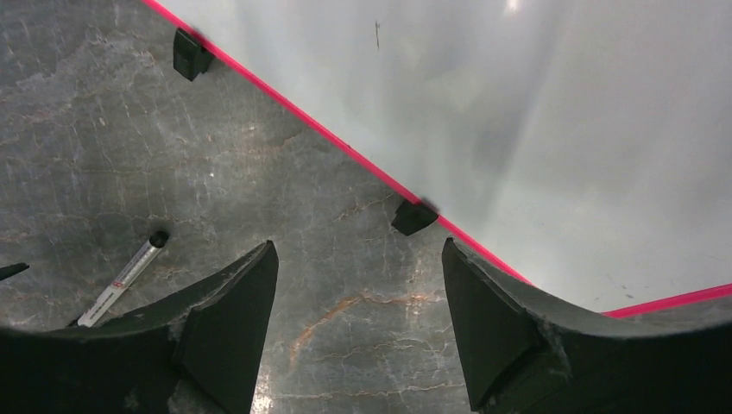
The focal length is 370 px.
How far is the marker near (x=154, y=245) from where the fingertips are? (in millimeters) The marker near (x=154, y=245) is 177 mm away.
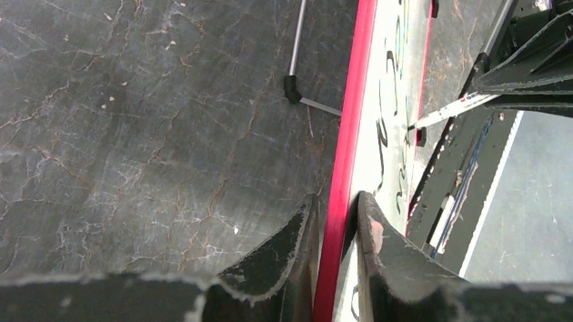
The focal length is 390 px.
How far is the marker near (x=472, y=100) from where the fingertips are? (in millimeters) The marker near (x=472, y=100) is 189 mm away.
